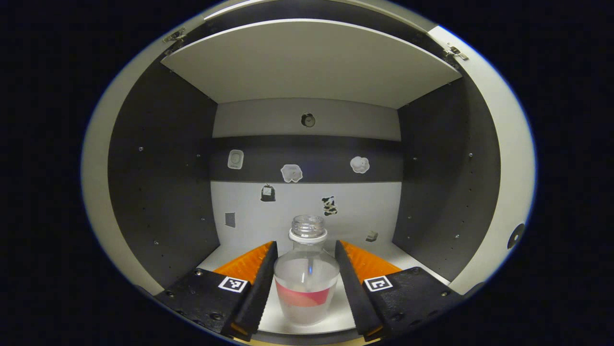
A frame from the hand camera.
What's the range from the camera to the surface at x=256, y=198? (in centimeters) 33.2
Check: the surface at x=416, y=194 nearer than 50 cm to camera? Yes.
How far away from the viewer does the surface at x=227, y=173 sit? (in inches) 12.7
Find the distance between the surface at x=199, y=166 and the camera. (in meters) 0.276
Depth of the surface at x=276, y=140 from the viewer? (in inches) 13.0
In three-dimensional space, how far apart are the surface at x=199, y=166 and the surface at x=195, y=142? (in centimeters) 6.0
